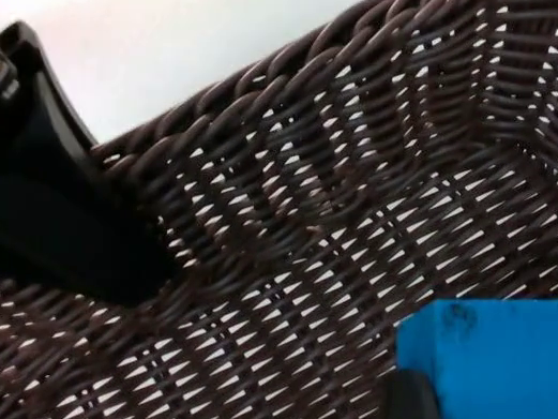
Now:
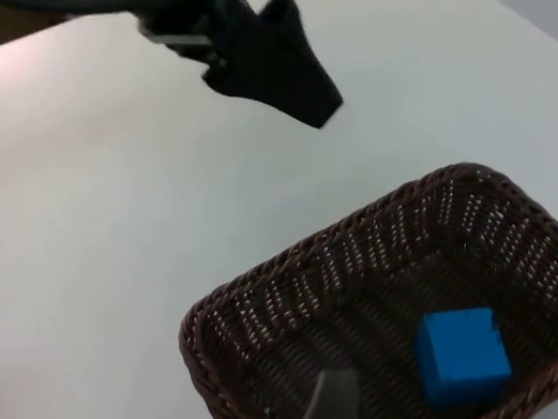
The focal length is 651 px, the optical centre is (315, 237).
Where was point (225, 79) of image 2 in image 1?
moved
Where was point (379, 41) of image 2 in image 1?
out of view
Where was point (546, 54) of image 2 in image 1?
out of view
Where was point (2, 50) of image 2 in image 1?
out of view
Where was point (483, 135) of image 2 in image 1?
out of view
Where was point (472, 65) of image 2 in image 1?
out of view
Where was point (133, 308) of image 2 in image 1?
hidden
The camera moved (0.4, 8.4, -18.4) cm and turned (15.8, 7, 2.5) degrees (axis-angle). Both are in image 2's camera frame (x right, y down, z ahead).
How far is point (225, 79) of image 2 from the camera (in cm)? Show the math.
In image 1: it moved, so can't triangulate
Depth by eye ≈ 30.9 cm
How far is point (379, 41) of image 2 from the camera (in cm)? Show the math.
In image 1: out of view, so can't triangulate
Depth by eye ≈ 75.2 cm
